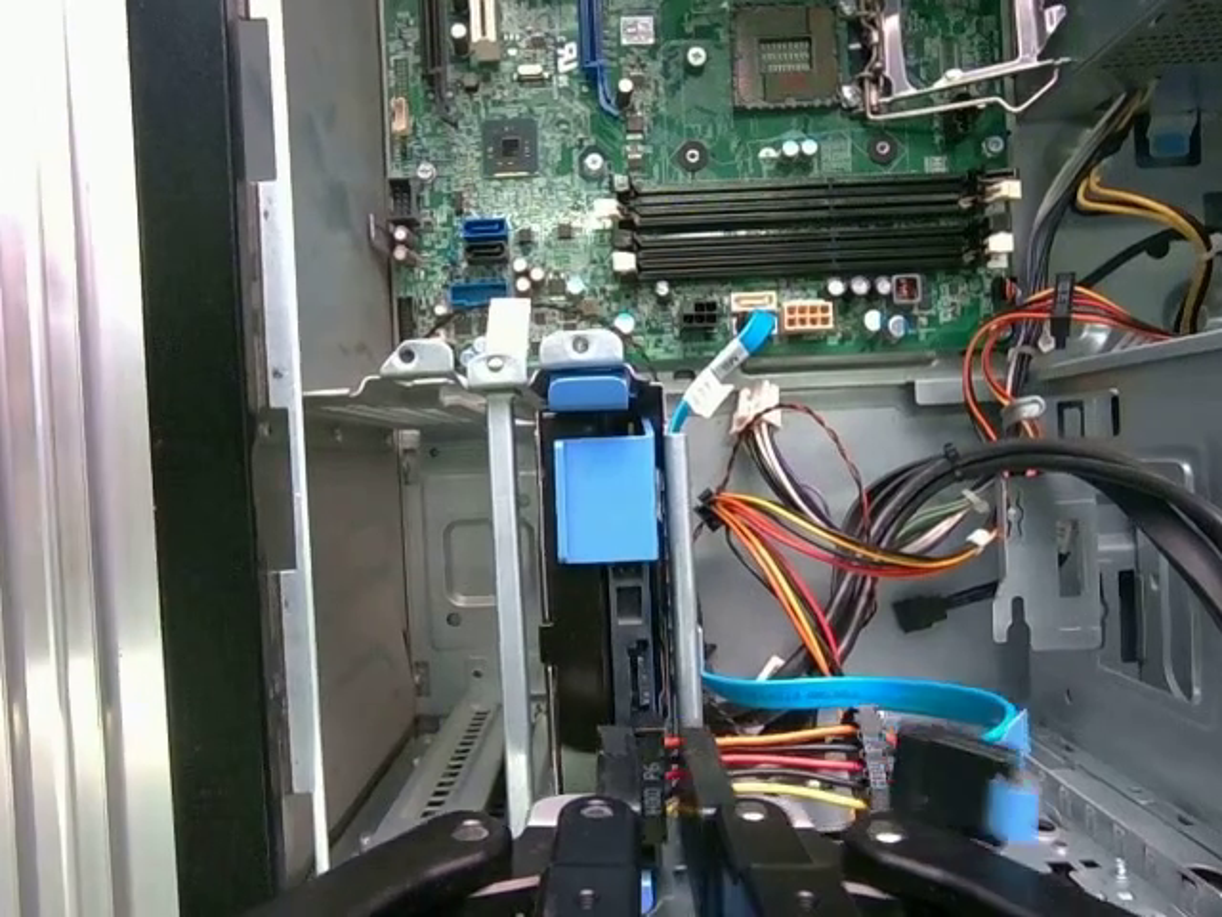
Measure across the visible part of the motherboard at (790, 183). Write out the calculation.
Actual span ≈ 23.2 cm
Opposite edges: (390, 183), (1011, 183)
Span in the image = 1011 - 390 = 621 px
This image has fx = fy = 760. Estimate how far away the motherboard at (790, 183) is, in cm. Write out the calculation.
Distance from the camera = focal length * actual span / span in the image = 760 * 23.2 / 621 = 28.4 cm
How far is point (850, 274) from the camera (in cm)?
29.2
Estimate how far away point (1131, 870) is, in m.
0.192
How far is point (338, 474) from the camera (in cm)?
23.5
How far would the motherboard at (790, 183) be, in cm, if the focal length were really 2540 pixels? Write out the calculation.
Distance from the camera = focal length * actual span / span in the image = 2540 * 23.2 / 621 = 94.9 cm
